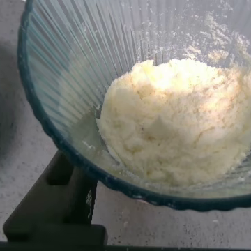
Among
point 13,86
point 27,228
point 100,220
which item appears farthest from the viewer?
point 13,86

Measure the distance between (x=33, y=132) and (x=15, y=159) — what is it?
0.041 m

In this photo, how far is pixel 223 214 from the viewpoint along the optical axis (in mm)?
347

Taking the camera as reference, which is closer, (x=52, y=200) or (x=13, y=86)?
(x=52, y=200)

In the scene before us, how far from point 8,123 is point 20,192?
0.090m

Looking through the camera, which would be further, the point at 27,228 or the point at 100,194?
the point at 100,194

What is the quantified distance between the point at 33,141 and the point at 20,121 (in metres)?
0.033

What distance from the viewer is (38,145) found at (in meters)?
0.313

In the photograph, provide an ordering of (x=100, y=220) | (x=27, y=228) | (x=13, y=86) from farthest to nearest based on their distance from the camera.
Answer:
(x=13, y=86) → (x=100, y=220) → (x=27, y=228)

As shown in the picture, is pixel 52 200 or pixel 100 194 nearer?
pixel 52 200

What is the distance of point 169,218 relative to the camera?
1.052 feet

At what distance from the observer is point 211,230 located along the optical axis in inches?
13.00

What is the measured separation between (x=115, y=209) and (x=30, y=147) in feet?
0.451

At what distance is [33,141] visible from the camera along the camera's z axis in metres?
0.312

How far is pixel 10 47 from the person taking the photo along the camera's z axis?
1.164 ft

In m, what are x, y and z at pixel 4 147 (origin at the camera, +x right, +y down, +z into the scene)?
(-0.149, 0.028, 0.300)

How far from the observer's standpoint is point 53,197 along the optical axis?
7.9 cm

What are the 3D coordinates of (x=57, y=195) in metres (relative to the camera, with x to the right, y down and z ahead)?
(-0.023, 0.024, 0.079)

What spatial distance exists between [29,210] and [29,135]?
258 mm

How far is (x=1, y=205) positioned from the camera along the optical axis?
276 mm

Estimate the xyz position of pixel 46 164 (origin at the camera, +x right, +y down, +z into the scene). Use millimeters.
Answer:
(-101, 51, 306)

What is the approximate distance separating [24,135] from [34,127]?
16 mm

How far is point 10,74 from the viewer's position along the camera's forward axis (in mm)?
339
